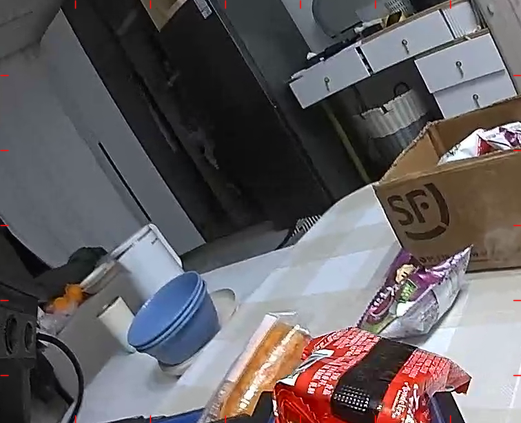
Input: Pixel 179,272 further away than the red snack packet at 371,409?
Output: yes
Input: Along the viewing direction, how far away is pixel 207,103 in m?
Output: 2.67 metres
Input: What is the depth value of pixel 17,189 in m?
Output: 3.35 metres
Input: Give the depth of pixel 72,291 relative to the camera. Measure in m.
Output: 1.51 metres
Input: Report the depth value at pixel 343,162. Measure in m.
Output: 2.49 metres
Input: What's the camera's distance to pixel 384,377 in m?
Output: 0.11 metres
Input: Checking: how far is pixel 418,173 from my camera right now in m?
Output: 0.34 metres
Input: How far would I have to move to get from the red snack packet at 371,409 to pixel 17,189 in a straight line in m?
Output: 3.95 metres
